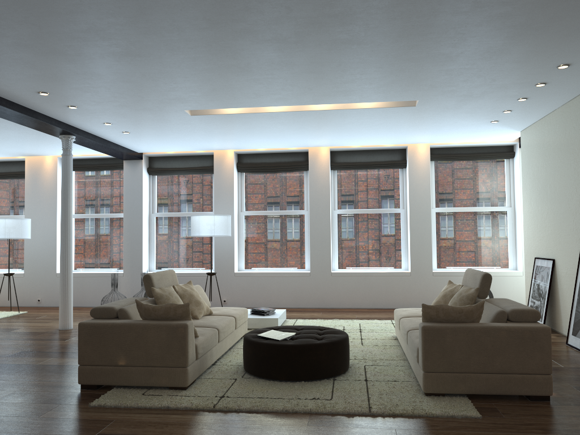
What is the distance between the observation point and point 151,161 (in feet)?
33.4

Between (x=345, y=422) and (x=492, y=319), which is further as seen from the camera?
(x=492, y=319)

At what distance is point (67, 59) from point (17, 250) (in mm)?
7181

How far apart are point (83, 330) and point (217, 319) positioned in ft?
5.57

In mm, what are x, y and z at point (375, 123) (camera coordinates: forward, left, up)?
(7454, -1265, 1391)

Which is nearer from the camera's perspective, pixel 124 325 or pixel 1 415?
pixel 1 415

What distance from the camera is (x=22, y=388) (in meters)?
4.47

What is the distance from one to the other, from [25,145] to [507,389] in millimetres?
8471

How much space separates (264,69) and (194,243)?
5656mm

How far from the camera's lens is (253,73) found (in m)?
5.13

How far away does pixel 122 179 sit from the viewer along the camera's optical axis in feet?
33.9

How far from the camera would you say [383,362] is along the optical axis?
5174 mm

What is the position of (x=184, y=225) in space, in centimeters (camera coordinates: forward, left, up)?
(1009, 211, -15)

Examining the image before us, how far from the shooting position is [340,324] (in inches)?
295

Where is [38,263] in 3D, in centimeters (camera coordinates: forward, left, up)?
(1006, 503, -91)

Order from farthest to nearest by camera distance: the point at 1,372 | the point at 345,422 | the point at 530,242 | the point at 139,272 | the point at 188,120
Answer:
the point at 139,272
the point at 530,242
the point at 188,120
the point at 1,372
the point at 345,422

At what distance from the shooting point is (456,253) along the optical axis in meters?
9.43

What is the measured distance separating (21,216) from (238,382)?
8.04 metres

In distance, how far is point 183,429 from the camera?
3.46 m

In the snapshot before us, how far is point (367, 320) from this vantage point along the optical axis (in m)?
7.85

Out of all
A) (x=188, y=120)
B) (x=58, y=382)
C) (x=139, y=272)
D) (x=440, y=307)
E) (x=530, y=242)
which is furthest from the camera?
(x=139, y=272)

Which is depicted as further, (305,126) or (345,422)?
(305,126)

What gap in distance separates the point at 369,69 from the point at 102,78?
9.08 ft
